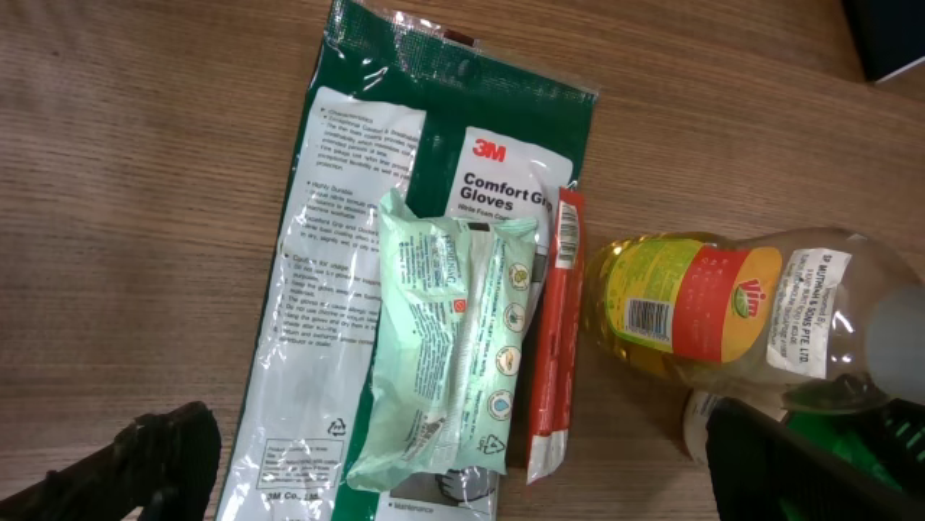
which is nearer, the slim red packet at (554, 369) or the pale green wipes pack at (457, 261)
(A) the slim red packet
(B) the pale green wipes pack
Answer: B
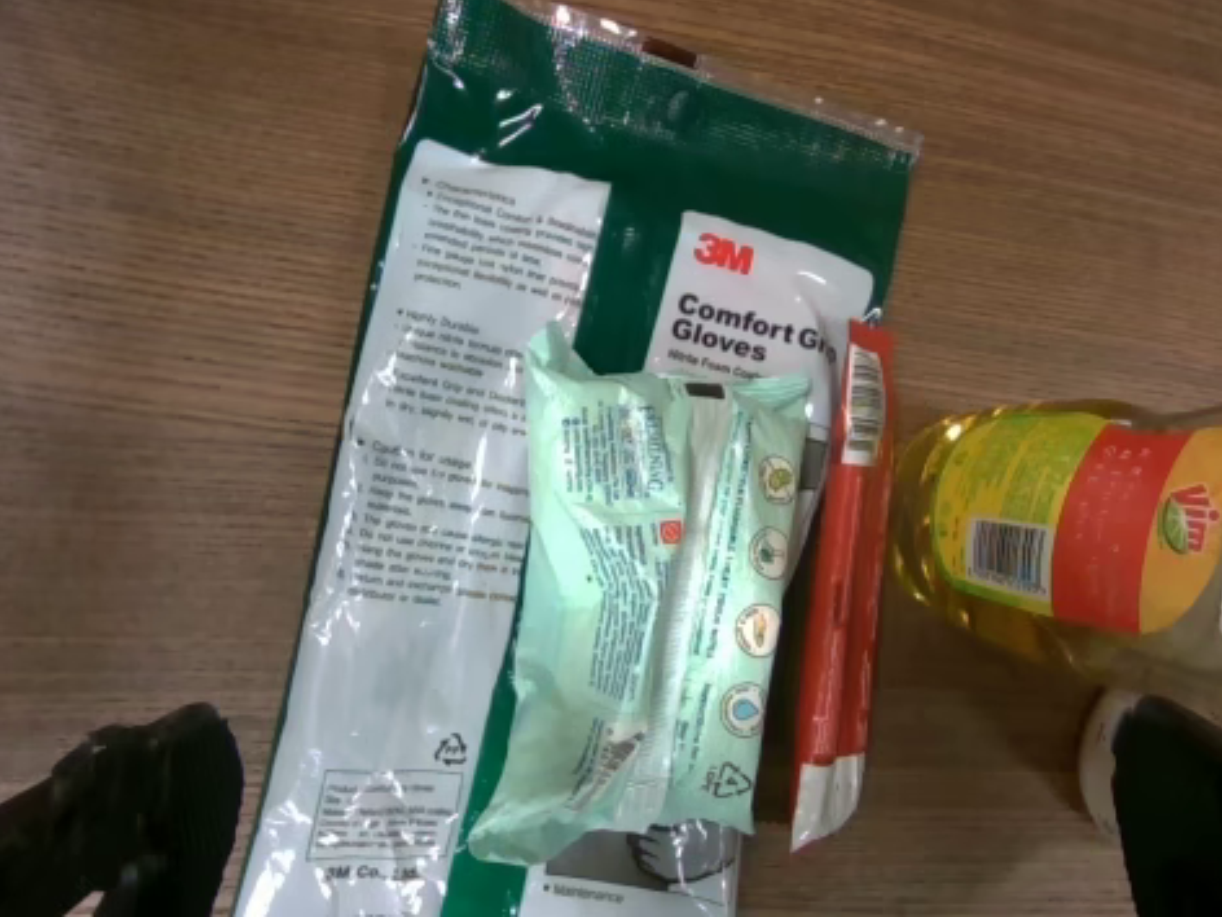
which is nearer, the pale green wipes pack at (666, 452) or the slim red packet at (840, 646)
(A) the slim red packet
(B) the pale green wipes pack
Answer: B
